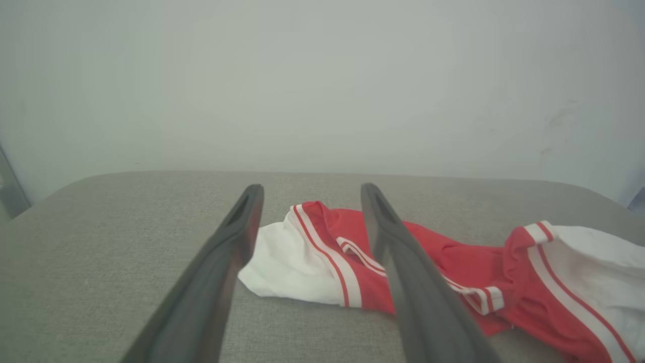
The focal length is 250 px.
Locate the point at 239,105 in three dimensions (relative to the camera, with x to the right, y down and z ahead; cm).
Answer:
(-18.5, -15.8, 56.2)

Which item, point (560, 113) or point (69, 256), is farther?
point (560, 113)

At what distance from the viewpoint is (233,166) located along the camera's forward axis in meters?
0.63

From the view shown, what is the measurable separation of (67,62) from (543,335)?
2.820 ft

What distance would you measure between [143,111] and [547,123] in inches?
40.82

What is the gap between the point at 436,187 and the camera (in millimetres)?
454

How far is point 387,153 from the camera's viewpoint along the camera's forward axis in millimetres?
650

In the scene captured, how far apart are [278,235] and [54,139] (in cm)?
66.9

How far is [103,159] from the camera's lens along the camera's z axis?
59.1cm

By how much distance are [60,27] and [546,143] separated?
1220 millimetres

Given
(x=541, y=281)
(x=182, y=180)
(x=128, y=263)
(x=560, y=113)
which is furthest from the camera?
(x=560, y=113)

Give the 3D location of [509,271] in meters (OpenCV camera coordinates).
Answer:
(0.157, 0.081, 0.196)

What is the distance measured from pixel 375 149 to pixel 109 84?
62.9 cm

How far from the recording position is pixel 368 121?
1.988 feet

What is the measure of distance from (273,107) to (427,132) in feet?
1.29

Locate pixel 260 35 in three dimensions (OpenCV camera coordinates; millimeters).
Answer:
(-124, -288, 504)

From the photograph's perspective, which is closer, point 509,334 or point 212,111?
point 509,334

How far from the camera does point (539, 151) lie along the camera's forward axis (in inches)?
27.10

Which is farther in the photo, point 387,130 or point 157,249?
point 387,130

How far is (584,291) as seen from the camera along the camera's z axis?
0.18 m

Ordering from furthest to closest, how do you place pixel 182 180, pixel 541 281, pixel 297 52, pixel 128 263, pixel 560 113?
pixel 560 113
pixel 297 52
pixel 182 180
pixel 128 263
pixel 541 281

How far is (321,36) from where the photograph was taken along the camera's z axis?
0.52 meters

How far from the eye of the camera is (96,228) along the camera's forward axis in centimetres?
29.3
